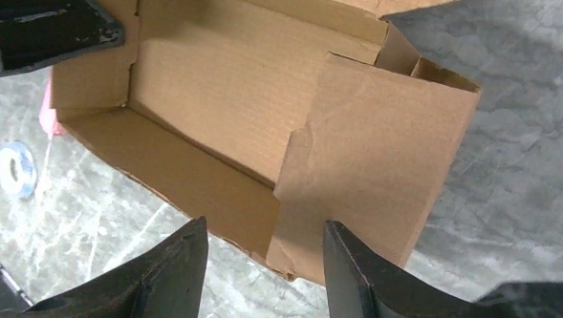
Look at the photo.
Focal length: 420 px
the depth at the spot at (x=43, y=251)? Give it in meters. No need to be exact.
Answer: 0.36
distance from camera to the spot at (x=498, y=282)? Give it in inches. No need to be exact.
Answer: 7
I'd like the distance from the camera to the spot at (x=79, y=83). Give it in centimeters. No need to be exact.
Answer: 25
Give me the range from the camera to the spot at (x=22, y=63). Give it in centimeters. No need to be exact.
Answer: 20
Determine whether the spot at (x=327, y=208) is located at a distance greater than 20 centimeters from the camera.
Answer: No.
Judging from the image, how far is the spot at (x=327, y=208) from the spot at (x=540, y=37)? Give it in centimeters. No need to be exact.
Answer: 10
